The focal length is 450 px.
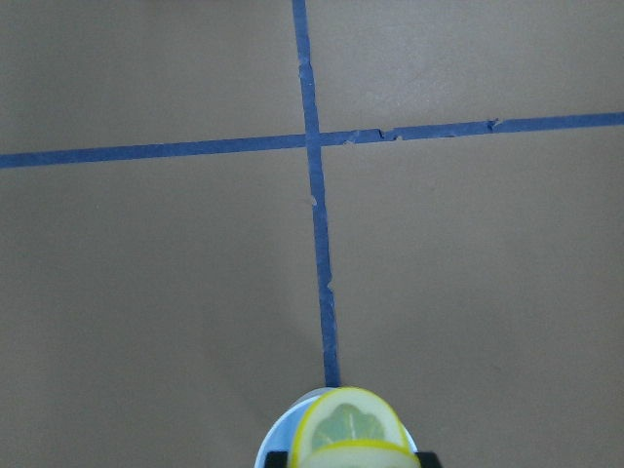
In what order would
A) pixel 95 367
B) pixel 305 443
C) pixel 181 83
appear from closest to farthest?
pixel 305 443, pixel 95 367, pixel 181 83

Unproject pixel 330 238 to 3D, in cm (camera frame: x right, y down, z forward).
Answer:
(1.1, 0.4, 30.3)

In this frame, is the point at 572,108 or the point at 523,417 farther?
the point at 572,108

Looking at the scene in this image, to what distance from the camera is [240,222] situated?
0.303m

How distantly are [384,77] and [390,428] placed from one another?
24.9 centimetres

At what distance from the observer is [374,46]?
32.8cm

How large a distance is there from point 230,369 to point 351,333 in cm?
8.1

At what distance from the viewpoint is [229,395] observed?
0.935 ft

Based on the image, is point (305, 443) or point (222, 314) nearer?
point (305, 443)

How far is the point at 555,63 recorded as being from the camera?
0.331m

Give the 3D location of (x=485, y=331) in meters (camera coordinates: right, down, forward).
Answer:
(0.113, 0.065, 0.297)

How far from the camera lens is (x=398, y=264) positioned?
302mm

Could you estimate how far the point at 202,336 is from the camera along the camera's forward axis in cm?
29.1

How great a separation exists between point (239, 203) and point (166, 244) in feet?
0.182

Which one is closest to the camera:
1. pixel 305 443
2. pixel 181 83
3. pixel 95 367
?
pixel 305 443

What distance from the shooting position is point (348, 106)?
0.320 metres

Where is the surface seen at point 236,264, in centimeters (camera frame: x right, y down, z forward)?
(-5.1, 2.1, 29.9)

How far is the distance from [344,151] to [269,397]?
17.1 cm

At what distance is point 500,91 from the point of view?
0.325 meters

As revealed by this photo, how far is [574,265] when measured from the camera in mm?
306

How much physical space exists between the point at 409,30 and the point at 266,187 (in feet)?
0.519

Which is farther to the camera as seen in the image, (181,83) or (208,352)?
(181,83)

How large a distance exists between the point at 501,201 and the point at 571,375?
123 mm
